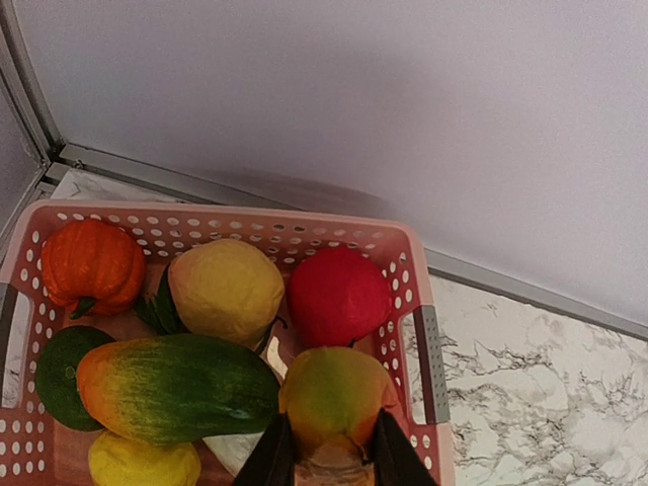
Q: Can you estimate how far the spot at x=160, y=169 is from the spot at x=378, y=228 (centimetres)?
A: 24.3 centimetres
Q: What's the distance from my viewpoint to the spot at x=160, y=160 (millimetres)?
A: 323 millimetres
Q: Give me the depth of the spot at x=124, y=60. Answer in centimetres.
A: 21.7 centimetres
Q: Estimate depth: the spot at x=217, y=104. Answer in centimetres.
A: 25.0 centimetres
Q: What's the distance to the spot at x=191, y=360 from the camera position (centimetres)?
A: 15.4 centimetres
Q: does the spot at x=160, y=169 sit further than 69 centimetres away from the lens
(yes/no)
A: no
